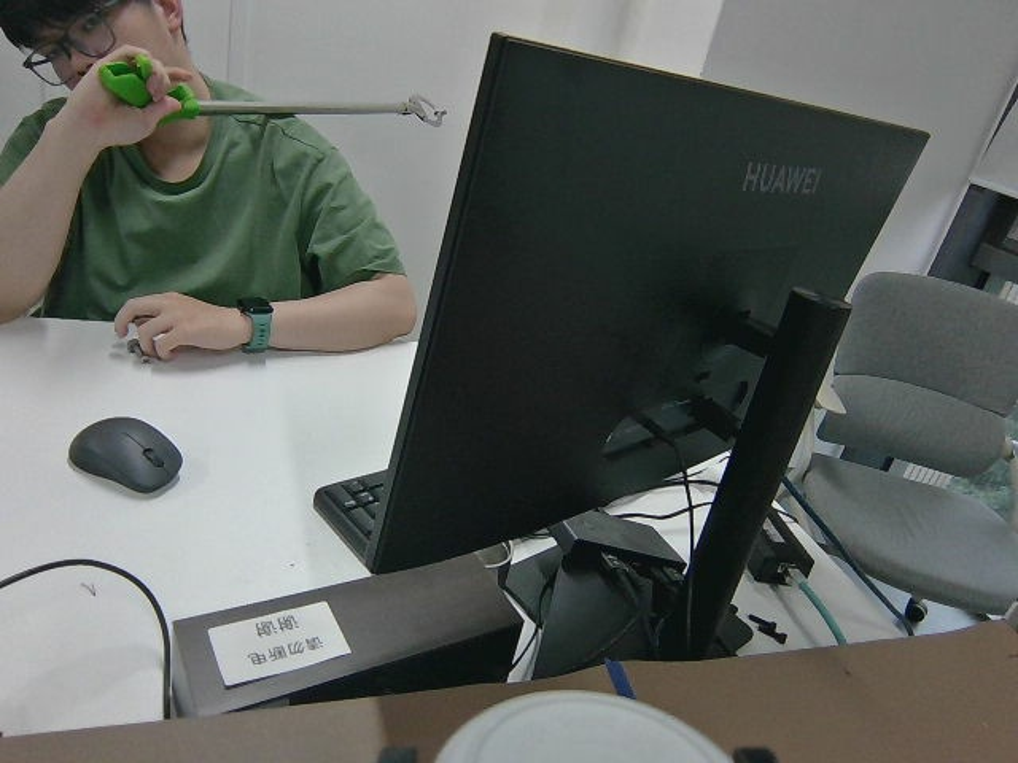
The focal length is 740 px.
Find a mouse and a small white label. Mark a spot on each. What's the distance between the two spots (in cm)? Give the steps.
Mouse: pixel (121, 449), depth ≈ 67.6 cm
Small white label: pixel (291, 639), depth ≈ 47.8 cm
Offset across the image ≈ 24.0 cm
Depth offset = 67.6 - 47.8 = 19.8 cm
Distance = √(offset across the image² + depth offset²) = √(24.0² + 19.8²) = 31.1 cm
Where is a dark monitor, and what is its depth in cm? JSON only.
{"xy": [641, 213], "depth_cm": 41.8}
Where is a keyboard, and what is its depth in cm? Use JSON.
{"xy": [347, 504], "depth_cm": 69.2}
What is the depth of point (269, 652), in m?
0.465
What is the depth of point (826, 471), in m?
1.667
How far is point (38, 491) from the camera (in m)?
0.646
